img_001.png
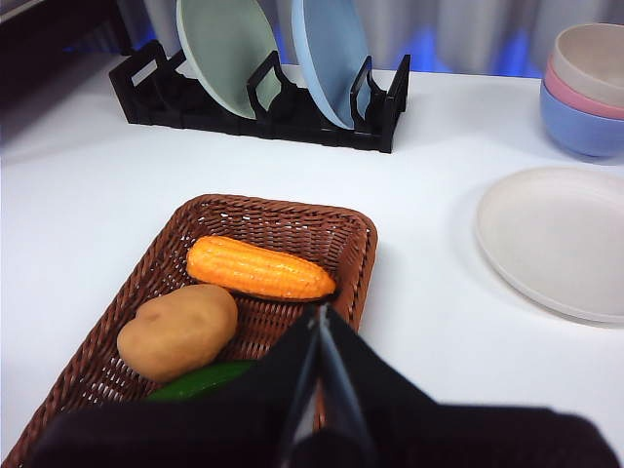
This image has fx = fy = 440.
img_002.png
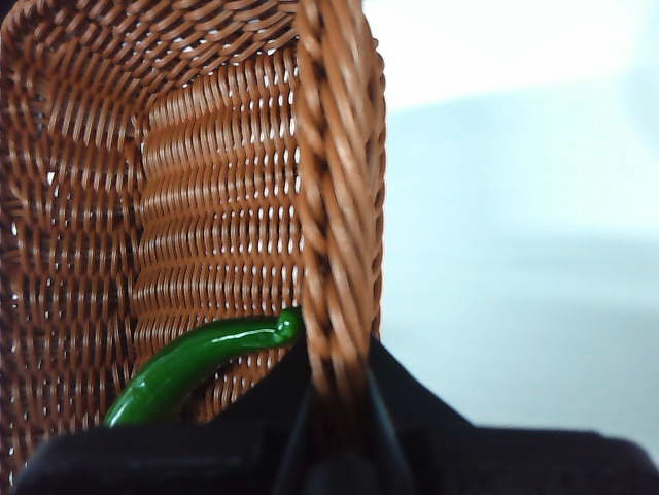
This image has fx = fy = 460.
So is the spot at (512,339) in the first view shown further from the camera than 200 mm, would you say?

Yes.

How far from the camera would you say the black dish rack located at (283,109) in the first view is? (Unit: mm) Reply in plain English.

In camera coordinates, the black dish rack located at (283,109) in the first view has a depth of 633 mm.

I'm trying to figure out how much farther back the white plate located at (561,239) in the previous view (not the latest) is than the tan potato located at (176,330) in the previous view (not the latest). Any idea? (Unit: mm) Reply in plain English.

Behind the tan potato located at (176,330) in the previous view (not the latest), at a greater camera distance, sits the white plate located at (561,239) in the previous view (not the latest), by 129 mm.

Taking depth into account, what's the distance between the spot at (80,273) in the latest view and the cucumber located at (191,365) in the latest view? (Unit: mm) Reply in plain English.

Measured point to point, the spot at (80,273) in the latest view and the cucumber located at (191,365) in the latest view are 107 mm apart.

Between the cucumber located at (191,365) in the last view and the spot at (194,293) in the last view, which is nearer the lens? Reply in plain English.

Looking at the spot at (194,293) in the last view and the cucumber located at (191,365) in the last view, the camera sits closer to the cucumber located at (191,365) in the last view.

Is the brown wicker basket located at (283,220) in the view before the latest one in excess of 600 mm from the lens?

No.

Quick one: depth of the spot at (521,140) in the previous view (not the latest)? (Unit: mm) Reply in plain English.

The estimated depth of the spot at (521,140) in the previous view (not the latest) from the camera is 574 mm.

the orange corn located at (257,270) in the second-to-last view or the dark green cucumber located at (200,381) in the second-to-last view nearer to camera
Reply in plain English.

Comparing how far the orange corn located at (257,270) in the second-to-last view and the dark green cucumber located at (200,381) in the second-to-last view are from the camera, the nearer is the dark green cucumber.

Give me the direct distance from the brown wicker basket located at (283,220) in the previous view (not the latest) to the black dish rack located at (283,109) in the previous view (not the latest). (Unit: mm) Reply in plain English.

Between the brown wicker basket located at (283,220) in the previous view (not the latest) and the black dish rack located at (283,109) in the previous view (not the latest), the distance is 270 mm.

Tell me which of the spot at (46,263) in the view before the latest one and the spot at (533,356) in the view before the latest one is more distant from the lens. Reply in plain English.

Between the spot at (46,263) in the view before the latest one and the spot at (533,356) in the view before the latest one, the one lying at greater depth is the spot at (46,263) in the view before the latest one.

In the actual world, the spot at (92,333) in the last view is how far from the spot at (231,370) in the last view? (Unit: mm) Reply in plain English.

A string stretched from the spot at (92,333) in the last view to the spot at (231,370) in the last view would measure 93 mm.

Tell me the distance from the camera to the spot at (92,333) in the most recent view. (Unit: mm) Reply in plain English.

From where the picture was taken, the spot at (92,333) in the most recent view is about 240 mm away.

